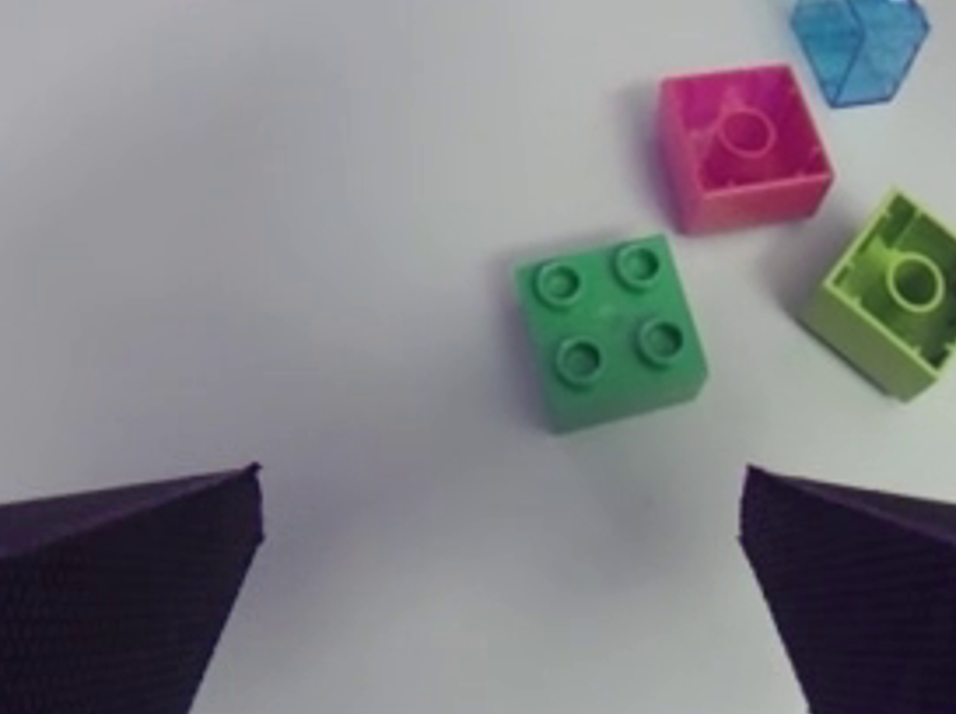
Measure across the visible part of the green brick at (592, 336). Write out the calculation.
Actual size: about 3.1 cm
Opposite edges: (535, 350), (688, 313)
Size in pixels = sqrt((688 - 535)^2 + (350 - 313)^2) = 157 px
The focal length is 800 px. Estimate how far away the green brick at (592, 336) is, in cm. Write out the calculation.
Distance from the camera = focal length * actual size / size in pixels = 800 * 3.1 / 157 = 15.8 cm
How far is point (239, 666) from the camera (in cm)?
14.9
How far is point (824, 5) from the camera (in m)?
0.183
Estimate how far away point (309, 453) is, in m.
0.168
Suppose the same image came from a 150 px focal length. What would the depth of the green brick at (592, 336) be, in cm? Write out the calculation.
Distance from the camera = focal length * actual size / size in pixels = 150 * 3.1 / 157 = 3.0 cm
